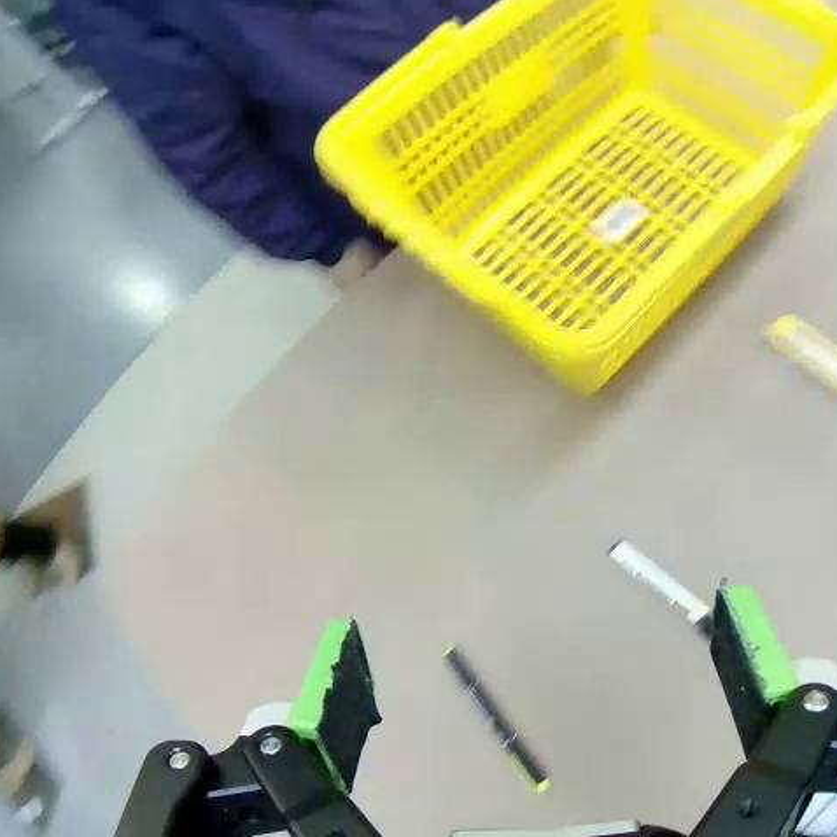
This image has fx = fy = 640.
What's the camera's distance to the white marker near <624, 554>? 47.3cm
